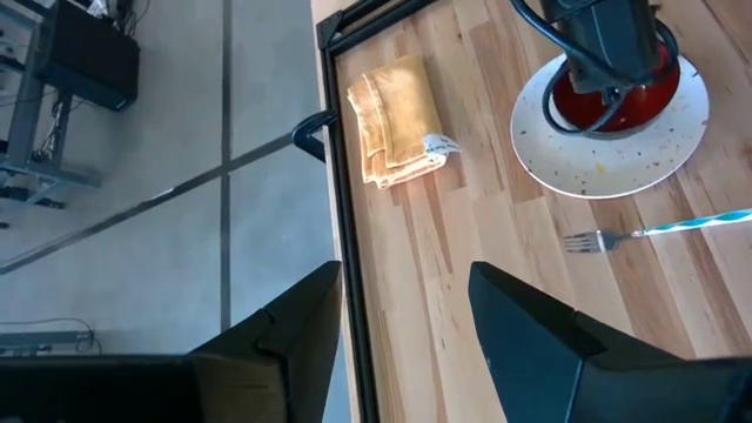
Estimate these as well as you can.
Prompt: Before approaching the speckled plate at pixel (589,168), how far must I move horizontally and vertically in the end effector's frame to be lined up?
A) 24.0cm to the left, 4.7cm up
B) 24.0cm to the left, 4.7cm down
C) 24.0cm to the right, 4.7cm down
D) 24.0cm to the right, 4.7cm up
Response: C

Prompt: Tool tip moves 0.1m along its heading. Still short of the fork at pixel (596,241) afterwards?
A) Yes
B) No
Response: A

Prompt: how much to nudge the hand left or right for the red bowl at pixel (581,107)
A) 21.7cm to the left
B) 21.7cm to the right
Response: B

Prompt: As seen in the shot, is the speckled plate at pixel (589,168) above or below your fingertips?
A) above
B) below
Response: A

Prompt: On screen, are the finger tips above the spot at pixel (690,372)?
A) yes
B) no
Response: A

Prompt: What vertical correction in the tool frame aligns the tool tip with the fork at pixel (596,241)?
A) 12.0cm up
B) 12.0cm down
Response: B

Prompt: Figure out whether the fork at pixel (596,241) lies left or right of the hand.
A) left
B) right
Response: B

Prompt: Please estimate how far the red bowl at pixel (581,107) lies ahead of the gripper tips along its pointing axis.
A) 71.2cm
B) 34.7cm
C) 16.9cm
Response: B

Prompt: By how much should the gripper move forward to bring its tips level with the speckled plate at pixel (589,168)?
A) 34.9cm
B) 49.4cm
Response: A

